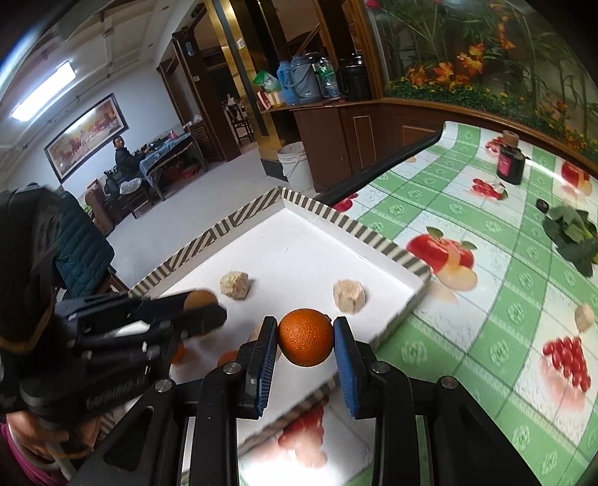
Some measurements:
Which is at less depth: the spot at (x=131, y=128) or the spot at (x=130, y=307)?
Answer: the spot at (x=130, y=307)
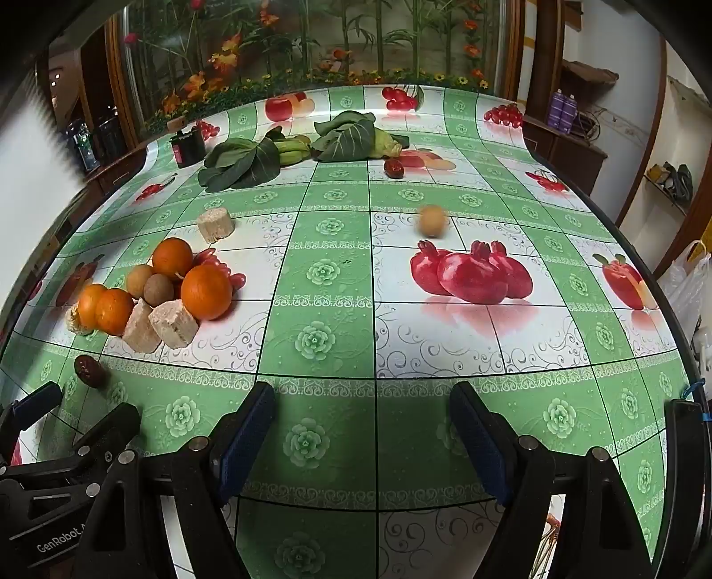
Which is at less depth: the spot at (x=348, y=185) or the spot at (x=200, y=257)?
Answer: the spot at (x=200, y=257)
